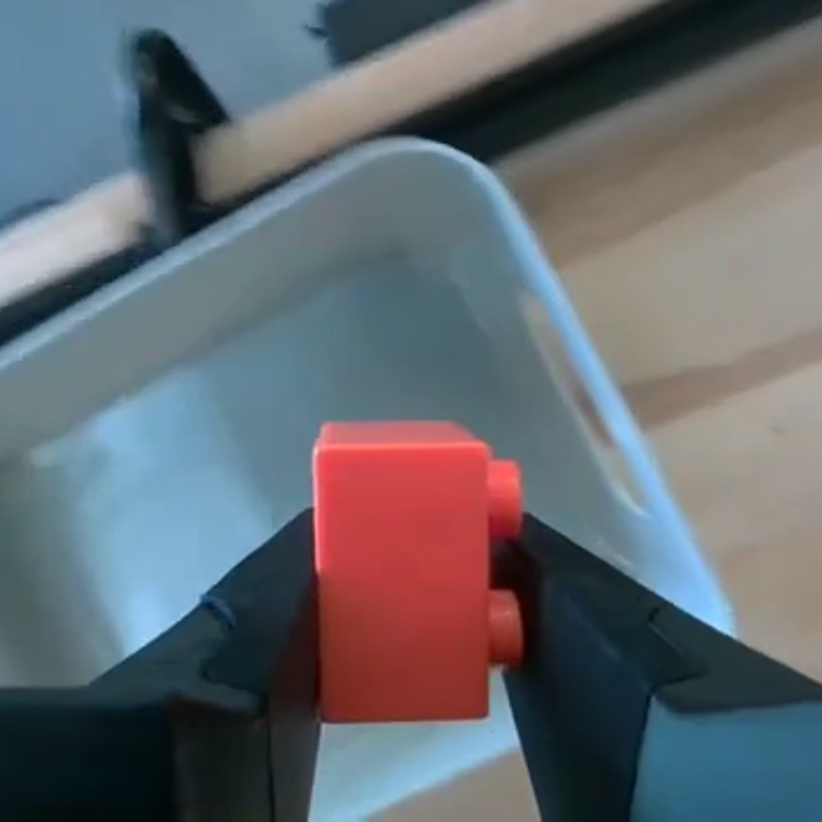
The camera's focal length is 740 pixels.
Input: Suppose the white tray @ 186,457 and a cup placed at the exact middle of the image trade positions. Which way does the cup travel, right or left?
Output: Left
Input: Pushed sideways the short way to the frame's border, which border does the white tray @ 186,457 hit, right or left?
Output: Left
